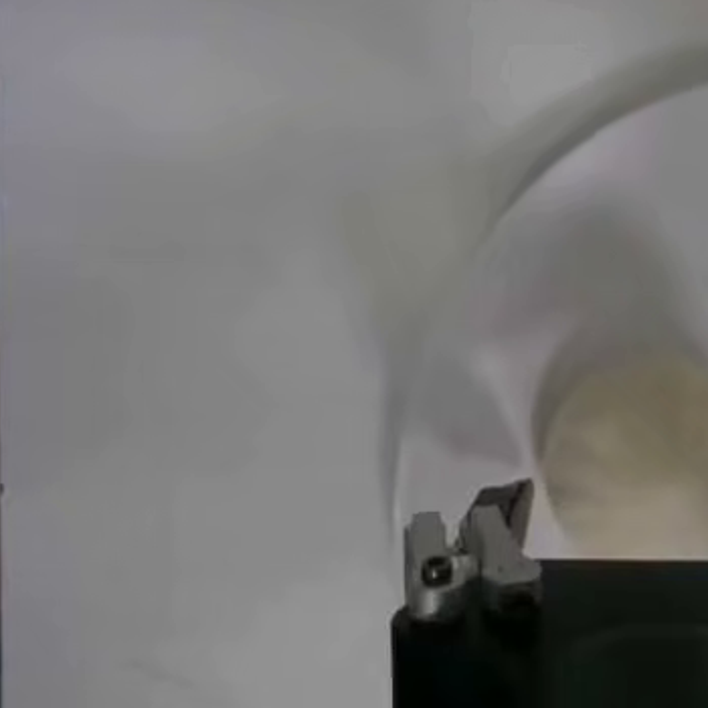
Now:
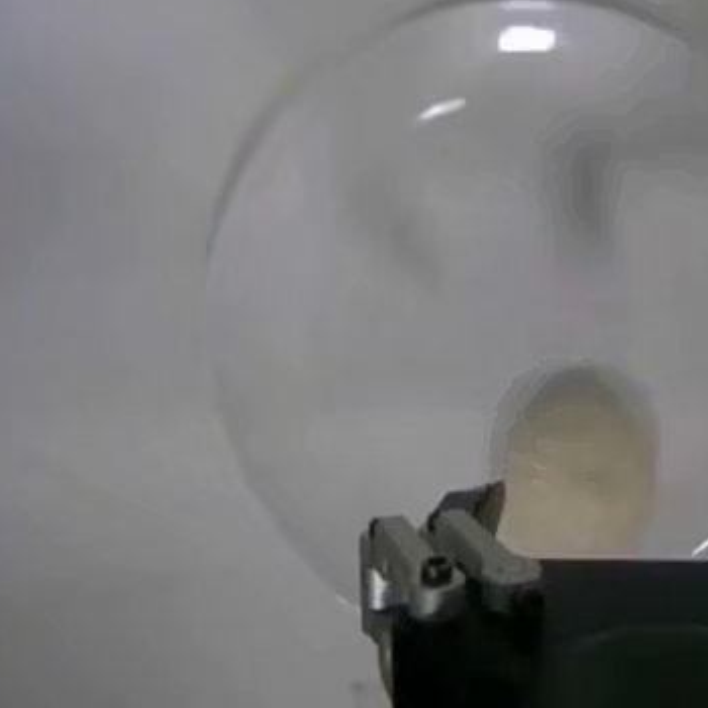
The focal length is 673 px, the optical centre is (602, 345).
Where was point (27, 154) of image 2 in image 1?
[154, 231]
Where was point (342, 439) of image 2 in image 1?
hidden
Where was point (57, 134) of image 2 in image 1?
[193, 203]
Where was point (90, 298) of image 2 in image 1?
[228, 422]
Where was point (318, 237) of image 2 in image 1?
[532, 341]
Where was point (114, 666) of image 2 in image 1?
out of view
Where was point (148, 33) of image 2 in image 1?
[311, 68]
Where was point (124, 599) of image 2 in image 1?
out of view
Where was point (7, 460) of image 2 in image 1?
[117, 646]
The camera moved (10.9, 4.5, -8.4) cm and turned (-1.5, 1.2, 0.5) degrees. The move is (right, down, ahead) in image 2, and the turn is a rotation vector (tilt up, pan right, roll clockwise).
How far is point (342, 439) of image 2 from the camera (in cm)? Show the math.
In image 1: hidden, so can't triangulate
Depth ≈ 33.8 cm
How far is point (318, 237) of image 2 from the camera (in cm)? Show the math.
In image 1: (532, 341)
Lens distortion: small
Corrected for the turn = (532, 341) rotated by (1.5, -1.2, -0.5) degrees = (518, 324)
Shift in x = 518 − 318 = 200 px
Pixels from centre = 518 − 602 = -84 px
Depth = (focal length × move right − pixels from centre × move ahead) ÷ shift = (673 × 10.9 − (-84) × (-8.4)) ÷ 200 = (7335.7 − 705.6) ÷ 200 = 6630.1 ÷ 200 = 33.2 cm
